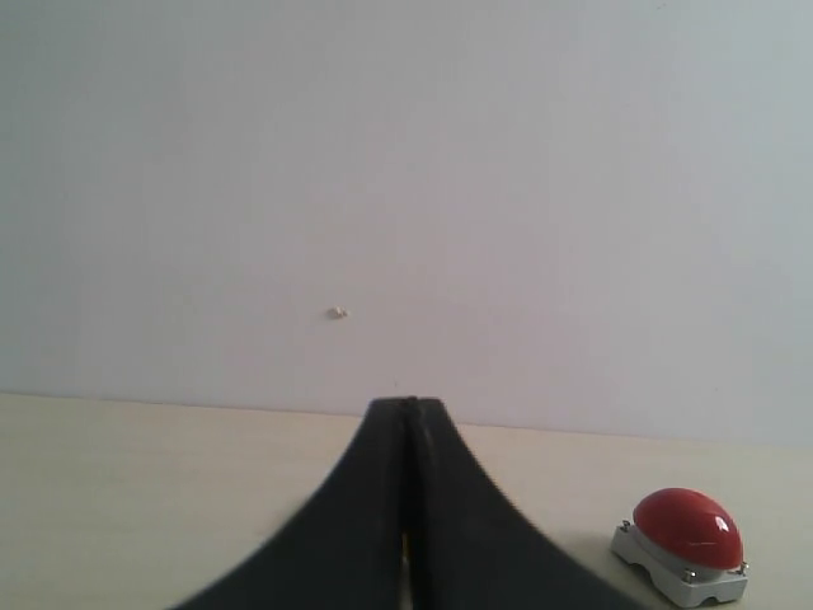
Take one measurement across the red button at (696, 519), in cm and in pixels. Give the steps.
True size ~ 5.5 cm
Edge pixels: (677, 556), (708, 498)
Size in the image = sqrt((708 - 677)**2 + (556 - 498)**2) = 66 px
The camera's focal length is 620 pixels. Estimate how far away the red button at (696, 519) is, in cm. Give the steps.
Distance from the camera = focal length * true size / size in the image = 620 * 5.5 / 66 = 51.7 cm
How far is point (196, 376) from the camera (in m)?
0.701
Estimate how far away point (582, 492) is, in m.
0.667
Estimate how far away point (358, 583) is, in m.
0.062
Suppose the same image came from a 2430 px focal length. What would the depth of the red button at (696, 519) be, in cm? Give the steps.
Distance from the camera = focal length * true size / size in the image = 2430 * 5.5 / 66 = 202.5 cm
